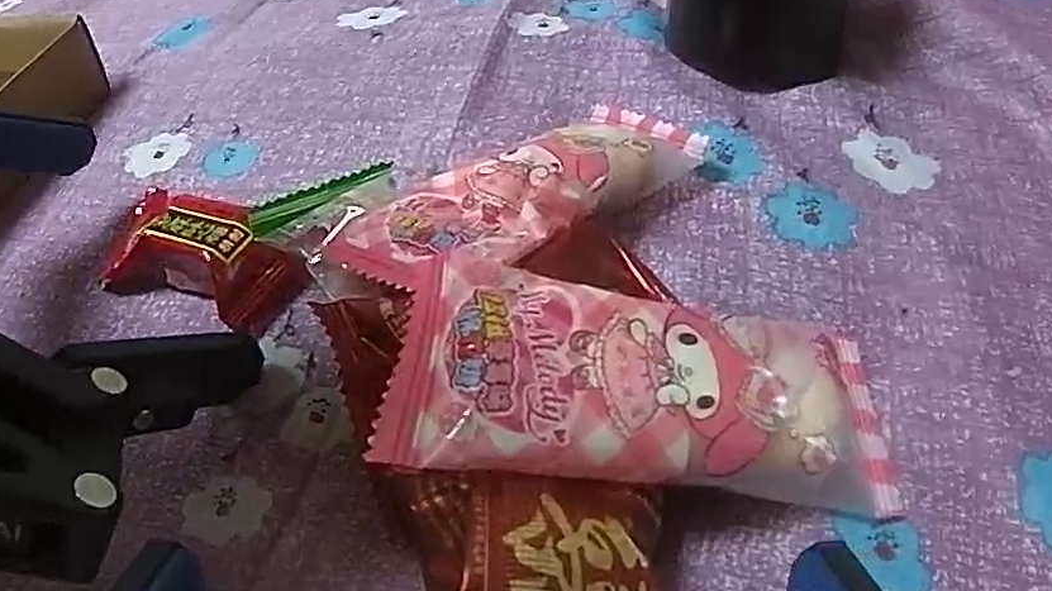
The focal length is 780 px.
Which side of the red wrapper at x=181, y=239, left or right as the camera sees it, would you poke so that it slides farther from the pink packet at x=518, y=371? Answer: right
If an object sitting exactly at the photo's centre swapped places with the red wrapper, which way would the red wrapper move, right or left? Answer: right
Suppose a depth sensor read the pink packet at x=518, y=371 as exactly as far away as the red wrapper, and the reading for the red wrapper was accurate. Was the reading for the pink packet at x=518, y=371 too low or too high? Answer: too high
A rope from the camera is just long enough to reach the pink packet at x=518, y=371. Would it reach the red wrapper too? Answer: no
